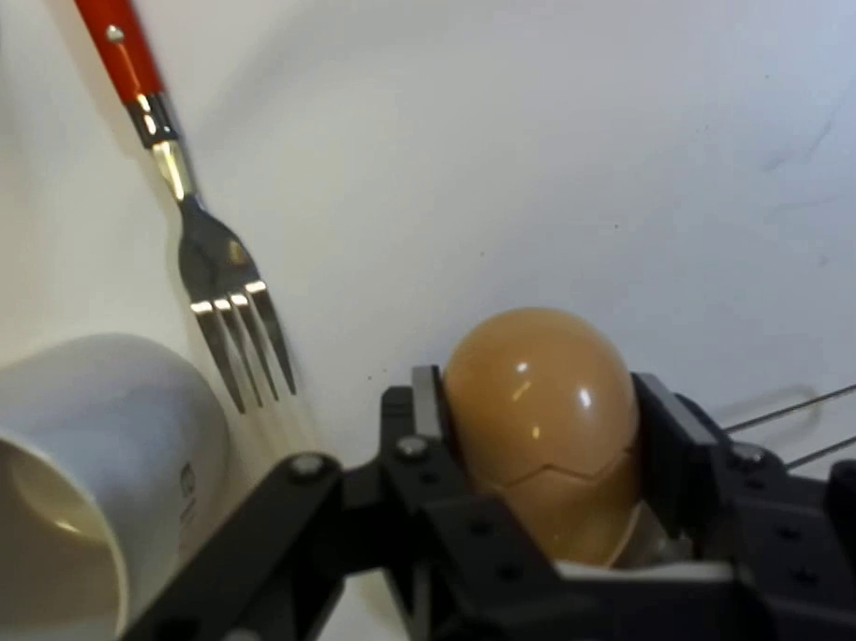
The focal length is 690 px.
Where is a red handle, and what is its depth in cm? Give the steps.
Pixel: (135, 85)
Edges: (101, 54), (142, 34)
Span in pixels = sqrt((142 - 101)**2 + (54 - 34)**2) = 46 px
True span ~ 1.4 cm
Depth = focal length * true span / span in pixels = 690 * 1.4 / 46 = 21.0 cm
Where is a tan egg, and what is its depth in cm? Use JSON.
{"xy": [538, 382], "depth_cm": 14.3}
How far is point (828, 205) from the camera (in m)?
0.23
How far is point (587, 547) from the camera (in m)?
0.14
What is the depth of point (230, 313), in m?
0.24
